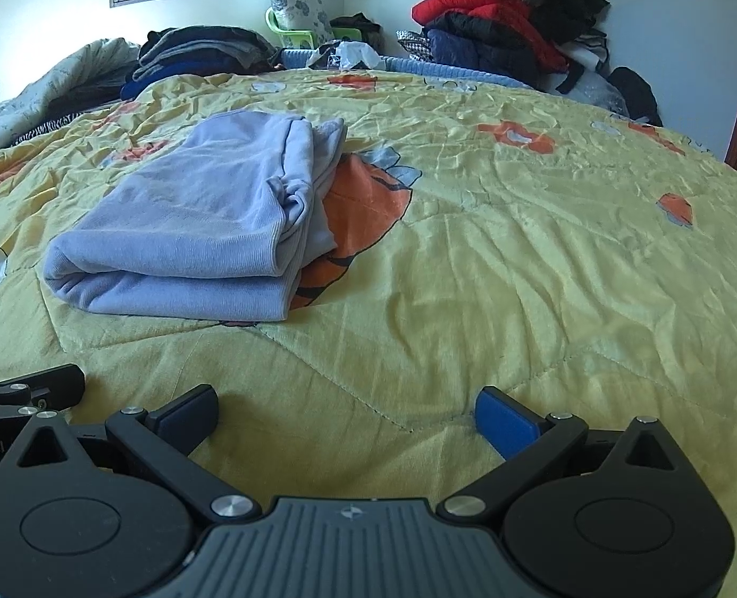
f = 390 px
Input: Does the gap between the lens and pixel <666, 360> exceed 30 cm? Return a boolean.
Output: False
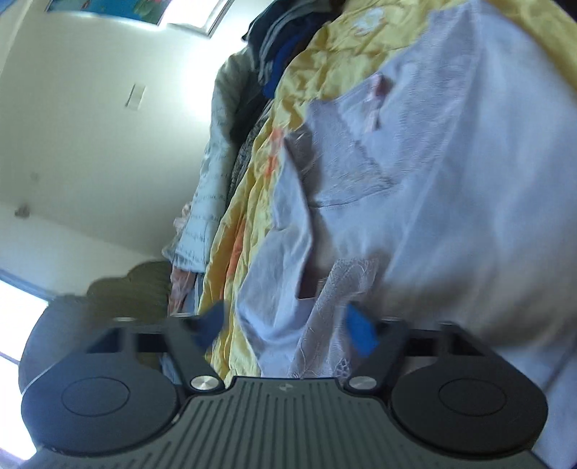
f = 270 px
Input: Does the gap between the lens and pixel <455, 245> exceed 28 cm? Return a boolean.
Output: False
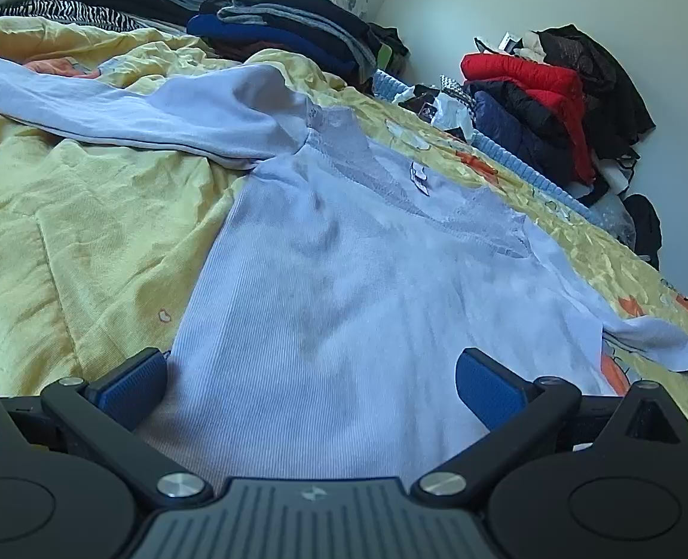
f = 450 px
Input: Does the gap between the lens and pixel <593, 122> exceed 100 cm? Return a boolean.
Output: True
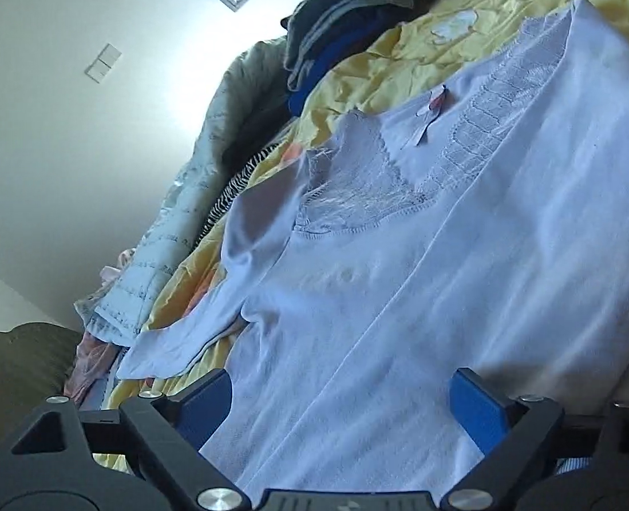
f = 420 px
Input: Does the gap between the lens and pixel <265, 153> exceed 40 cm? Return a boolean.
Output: True
